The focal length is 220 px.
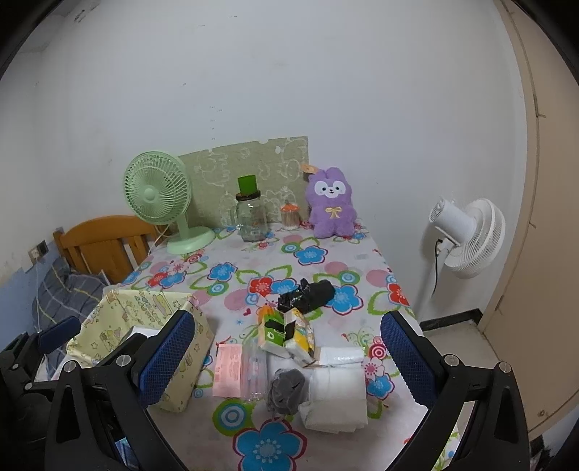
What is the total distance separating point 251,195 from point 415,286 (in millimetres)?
805

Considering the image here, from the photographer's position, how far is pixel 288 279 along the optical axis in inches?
18.70

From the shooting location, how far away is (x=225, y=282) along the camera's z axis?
0.487 m

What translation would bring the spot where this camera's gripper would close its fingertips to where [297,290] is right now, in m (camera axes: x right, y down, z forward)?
(0.016, 0.037, 0.258)

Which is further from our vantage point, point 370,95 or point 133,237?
point 133,237

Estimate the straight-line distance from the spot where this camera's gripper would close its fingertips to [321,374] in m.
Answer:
0.177

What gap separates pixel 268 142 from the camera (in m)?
0.652

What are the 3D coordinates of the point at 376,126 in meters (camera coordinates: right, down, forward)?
(0.286, -0.392, 0.604)

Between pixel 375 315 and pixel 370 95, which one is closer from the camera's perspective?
pixel 375 315

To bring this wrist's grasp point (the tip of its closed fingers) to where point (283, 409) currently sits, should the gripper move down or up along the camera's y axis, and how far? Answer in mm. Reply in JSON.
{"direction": "down", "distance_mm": 148}

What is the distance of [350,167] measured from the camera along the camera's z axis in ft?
2.225

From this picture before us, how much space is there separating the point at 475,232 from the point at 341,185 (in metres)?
0.470

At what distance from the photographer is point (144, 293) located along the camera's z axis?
0.309 meters

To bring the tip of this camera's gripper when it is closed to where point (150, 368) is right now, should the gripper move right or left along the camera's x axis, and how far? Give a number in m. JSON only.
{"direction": "left", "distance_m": 0.054}

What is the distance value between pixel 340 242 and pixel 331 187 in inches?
6.42

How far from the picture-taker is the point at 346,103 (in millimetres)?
576

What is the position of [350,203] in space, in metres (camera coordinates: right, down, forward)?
(0.185, -0.133, 0.634)

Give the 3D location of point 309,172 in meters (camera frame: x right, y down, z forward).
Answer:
(0.069, -0.238, 0.675)

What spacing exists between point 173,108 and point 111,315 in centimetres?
67.2

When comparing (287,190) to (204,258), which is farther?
(287,190)

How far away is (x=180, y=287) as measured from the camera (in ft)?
1.585

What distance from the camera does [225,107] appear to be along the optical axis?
593 mm

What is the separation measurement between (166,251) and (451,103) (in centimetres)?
114.8

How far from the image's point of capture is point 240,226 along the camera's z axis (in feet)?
2.088

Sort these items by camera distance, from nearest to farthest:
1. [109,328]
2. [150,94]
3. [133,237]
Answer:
[109,328], [150,94], [133,237]

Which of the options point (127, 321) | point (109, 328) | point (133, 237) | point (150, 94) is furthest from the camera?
point (133, 237)

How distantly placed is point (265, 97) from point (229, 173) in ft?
0.931
